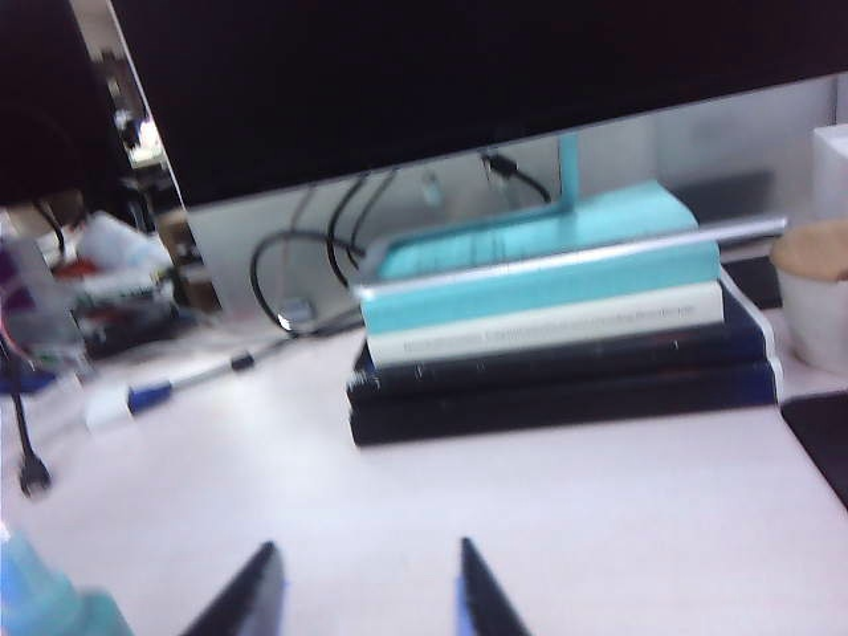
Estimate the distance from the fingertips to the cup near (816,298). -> It measures 15.2 inches.
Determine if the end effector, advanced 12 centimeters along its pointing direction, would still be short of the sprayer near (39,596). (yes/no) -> no
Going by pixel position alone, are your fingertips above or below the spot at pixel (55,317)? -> In the 2D image, the fingertips are below the spot at pixel (55,317).
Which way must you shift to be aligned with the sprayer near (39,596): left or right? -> left
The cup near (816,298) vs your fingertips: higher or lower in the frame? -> In the frame, the cup near (816,298) appears higher than the fingertips.
